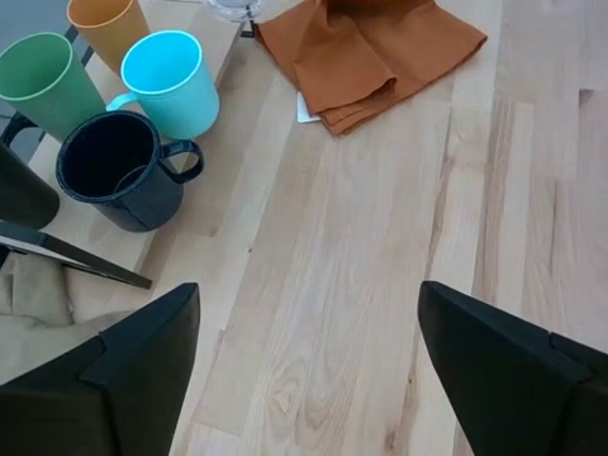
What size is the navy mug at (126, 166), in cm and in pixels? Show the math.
Physical size ≈ 12.2 cm
Edges: (72, 133), (181, 200)
Size in the image = sqrt((181 - 72)^2 + (200 - 133)^2) = 128 px
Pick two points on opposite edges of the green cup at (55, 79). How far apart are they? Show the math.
Physical size ≈ 7.3 cm
Edges: (15, 107), (80, 63)
Size in the image = sqrt((80 - 15)^2 + (107 - 63)^2) = 78 px
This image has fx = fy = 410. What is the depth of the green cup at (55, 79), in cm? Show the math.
Depth = focal length * physical size / size in the image = 410 * 7.3 / 78 = 38.4 cm
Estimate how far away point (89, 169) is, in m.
0.416
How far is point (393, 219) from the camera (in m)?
0.458
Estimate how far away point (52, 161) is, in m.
0.502
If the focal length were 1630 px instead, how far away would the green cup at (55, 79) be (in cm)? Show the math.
Depth = focal length * physical size / size in the image = 1630 * 7.3 / 78 = 152.6 cm
